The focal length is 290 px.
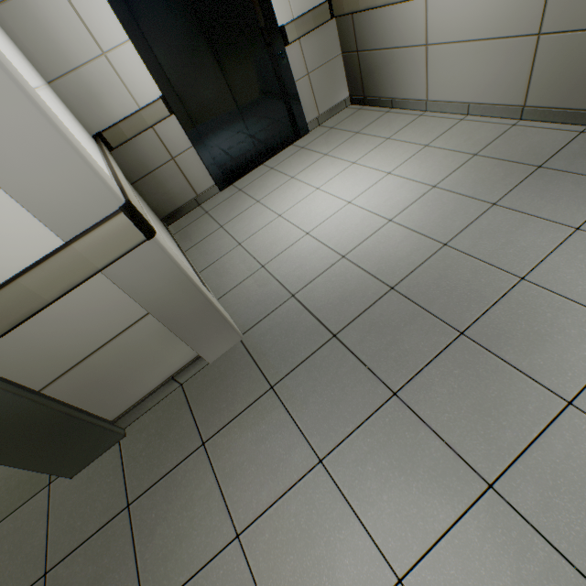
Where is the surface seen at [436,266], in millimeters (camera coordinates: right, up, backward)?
(943, 172, -1929)

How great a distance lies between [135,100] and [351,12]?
253 centimetres

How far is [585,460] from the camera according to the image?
3.70 feet

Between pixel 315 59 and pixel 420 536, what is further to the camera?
pixel 315 59

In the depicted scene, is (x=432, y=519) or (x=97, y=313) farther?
(x=97, y=313)

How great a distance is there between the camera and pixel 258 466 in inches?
59.8

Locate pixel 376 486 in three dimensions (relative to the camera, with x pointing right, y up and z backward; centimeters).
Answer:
(37, -86, -130)

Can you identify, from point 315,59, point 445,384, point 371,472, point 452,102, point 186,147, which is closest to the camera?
point 371,472

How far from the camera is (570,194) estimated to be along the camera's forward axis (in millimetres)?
1927

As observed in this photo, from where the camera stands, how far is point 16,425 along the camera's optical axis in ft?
4.89

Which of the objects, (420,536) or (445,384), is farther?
(445,384)

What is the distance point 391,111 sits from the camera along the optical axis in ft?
11.8

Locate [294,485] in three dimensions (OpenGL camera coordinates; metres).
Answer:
(0.01, -0.93, -1.41)

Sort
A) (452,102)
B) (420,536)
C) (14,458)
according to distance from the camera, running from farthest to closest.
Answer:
1. (452,102)
2. (14,458)
3. (420,536)

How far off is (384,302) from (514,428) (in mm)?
896

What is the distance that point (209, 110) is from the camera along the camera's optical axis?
3.40 metres

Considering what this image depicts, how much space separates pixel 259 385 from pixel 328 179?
2.25m

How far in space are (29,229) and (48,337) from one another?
21.6 inches

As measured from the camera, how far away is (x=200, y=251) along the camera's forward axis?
3062mm

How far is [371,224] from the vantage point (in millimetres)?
2410

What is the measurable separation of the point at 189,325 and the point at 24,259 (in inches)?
32.7

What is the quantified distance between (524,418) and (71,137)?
7.31 feet

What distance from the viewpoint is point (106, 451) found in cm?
189
